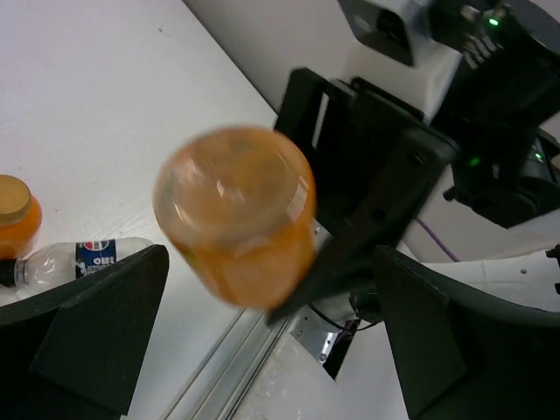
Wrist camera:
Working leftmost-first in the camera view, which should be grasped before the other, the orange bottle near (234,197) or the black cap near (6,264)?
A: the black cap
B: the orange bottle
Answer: A
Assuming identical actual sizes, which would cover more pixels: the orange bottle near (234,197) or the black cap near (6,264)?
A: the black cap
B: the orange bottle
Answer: B
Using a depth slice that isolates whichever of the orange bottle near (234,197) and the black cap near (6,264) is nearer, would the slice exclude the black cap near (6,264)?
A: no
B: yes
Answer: B
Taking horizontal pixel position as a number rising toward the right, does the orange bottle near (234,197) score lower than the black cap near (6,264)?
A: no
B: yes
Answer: A
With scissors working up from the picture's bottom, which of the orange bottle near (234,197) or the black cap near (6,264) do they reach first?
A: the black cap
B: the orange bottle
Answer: A
